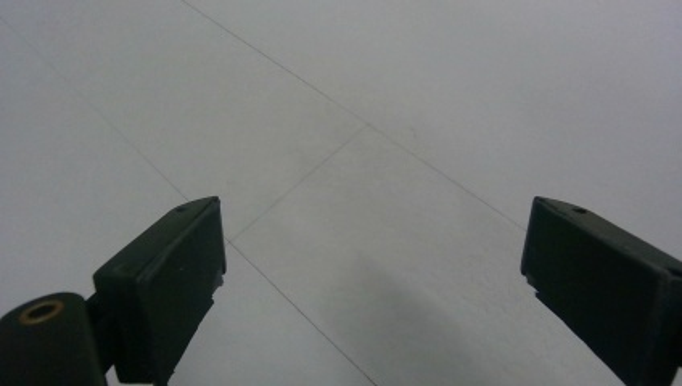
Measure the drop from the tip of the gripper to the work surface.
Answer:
42 mm.
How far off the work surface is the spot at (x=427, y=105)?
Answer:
0 mm.
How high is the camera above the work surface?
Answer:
141 mm.
